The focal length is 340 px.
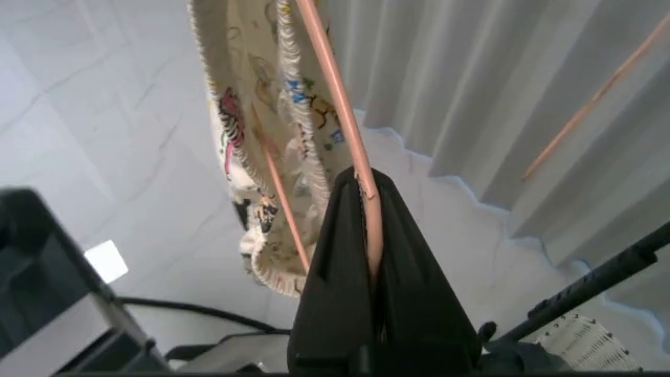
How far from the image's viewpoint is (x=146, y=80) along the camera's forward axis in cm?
180.8

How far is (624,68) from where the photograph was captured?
841 millimetres

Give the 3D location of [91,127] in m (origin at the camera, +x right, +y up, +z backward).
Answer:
(-1.127, 0.291, -1.572)

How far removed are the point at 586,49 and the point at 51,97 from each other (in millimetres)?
2236

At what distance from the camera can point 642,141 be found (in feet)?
2.971

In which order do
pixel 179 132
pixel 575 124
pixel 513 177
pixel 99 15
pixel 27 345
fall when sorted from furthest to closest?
pixel 99 15
pixel 179 132
pixel 513 177
pixel 575 124
pixel 27 345

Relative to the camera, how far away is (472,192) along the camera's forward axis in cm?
146.5

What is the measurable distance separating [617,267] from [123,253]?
136.7 cm

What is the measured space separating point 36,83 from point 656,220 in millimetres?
2688

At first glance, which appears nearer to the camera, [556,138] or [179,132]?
[556,138]

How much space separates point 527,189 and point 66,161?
6.195 ft

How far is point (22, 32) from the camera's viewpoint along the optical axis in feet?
6.601

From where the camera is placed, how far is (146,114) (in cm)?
164.7

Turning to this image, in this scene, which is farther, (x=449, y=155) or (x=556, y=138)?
(x=449, y=155)

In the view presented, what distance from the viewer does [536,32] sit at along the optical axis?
0.987 metres

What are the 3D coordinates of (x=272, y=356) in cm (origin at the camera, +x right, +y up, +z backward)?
(-13.9, -39.6, -79.3)

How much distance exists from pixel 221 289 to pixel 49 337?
0.832m

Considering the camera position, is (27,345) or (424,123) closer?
(27,345)

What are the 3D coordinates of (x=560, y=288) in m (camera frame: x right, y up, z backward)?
(0.844, -0.366, -1.227)

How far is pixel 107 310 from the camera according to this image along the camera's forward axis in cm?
35.5

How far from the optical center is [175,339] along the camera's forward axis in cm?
102.9

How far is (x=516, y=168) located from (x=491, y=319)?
55.4 cm

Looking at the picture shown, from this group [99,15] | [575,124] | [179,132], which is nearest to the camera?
[575,124]
